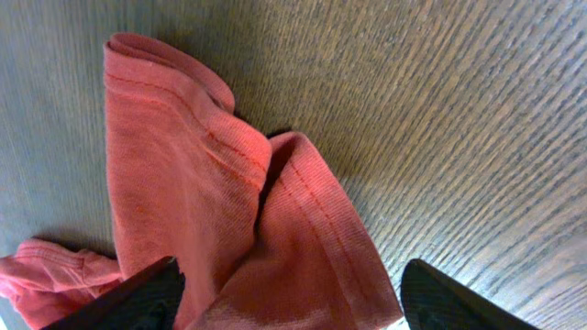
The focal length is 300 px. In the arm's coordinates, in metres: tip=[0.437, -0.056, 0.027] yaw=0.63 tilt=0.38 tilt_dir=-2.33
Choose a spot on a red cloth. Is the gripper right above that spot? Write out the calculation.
Red cloth: pixel (229, 200)
Spot straight below the gripper: (290, 273)
Error right in the image ≈ -0.025 m
Error up in the image ≈ 0.016 m
Image right, in the arm's axes = (cos(yaw), sin(yaw)) = (cos(0.63), sin(0.63)) = (0.808, 0.589)
Image up, in the arm's axes = (-sin(yaw), cos(yaw)) = (-0.589, 0.808)
Move = error right × image right + error up × image up = -0.025 × (0.808, 0.589) + 0.016 × (-0.589, 0.808) = (-0.030, -0.002) m
New position = tip + move = (0.437, -0.056) + (-0.030, -0.002) = (0.407, -0.058) m
Distance to move = √((-0.030)² + (-0.002)²) = 0.030 m
Lined up (within 0.02 m)? 0.030 ≥ 0.02, so no
